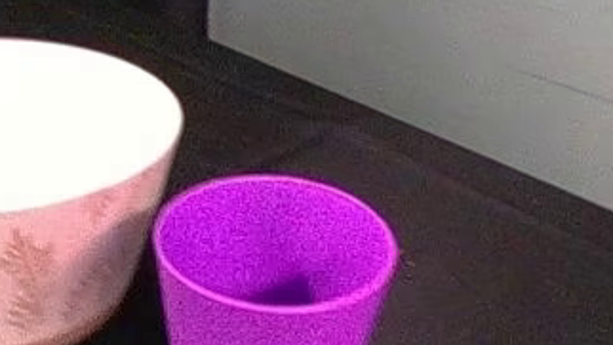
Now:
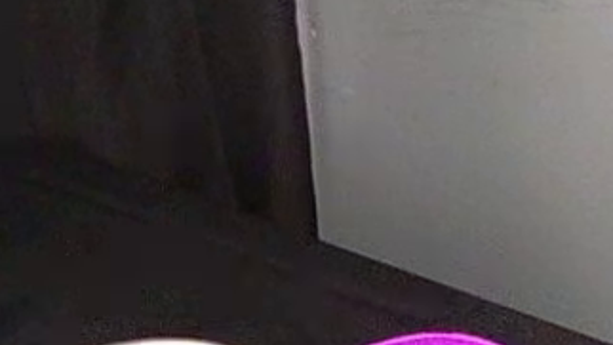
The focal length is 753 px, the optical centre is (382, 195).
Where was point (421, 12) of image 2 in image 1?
out of view
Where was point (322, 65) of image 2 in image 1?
out of view
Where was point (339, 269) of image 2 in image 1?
[230, 65]
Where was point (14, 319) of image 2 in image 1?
out of view
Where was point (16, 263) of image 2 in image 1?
out of view
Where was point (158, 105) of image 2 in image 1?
out of view
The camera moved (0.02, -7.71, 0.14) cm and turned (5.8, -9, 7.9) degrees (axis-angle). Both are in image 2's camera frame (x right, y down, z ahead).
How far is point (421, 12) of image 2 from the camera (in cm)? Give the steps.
Same point in image 1: out of view, so can't triangulate
Depth ≈ 78.2 cm
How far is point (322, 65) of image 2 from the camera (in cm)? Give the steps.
Same point in image 1: out of view, so can't triangulate
Depth ≈ 89.4 cm
